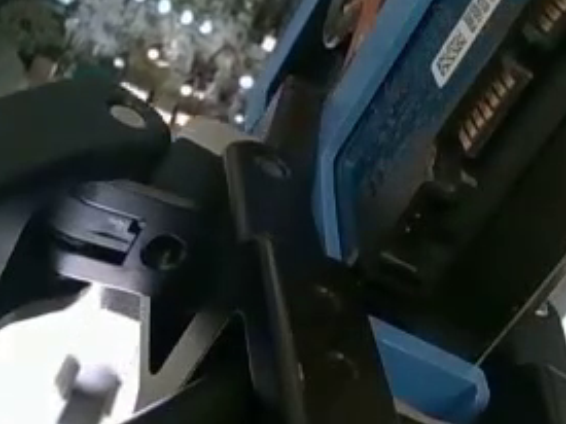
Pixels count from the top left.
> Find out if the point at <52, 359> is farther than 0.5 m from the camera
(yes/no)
Yes.
